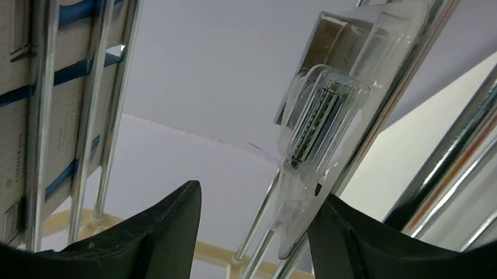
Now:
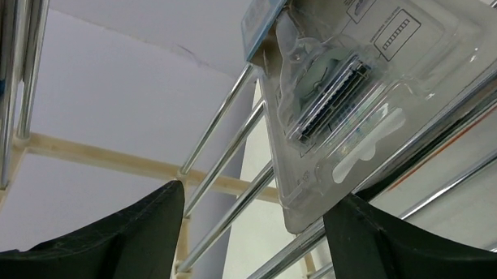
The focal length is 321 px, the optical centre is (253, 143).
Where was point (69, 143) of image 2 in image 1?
hidden
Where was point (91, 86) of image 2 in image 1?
[170, 181]
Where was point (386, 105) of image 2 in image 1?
moved
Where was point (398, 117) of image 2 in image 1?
moved
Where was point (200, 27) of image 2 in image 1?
[265, 124]
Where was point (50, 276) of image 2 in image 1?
on the gripper
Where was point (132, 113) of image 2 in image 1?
[204, 206]
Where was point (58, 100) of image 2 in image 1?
[141, 194]
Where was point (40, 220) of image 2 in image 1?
out of view
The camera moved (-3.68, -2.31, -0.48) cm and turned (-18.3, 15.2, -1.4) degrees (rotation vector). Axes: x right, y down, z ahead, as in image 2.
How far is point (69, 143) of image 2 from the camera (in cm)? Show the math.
Same point in image 1: hidden, so can't triangulate
Depth by eye ~ 32.4 cm
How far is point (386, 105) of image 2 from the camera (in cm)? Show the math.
Same point in image 1: it moved, so can't triangulate
Depth by eye ~ 13.2 cm
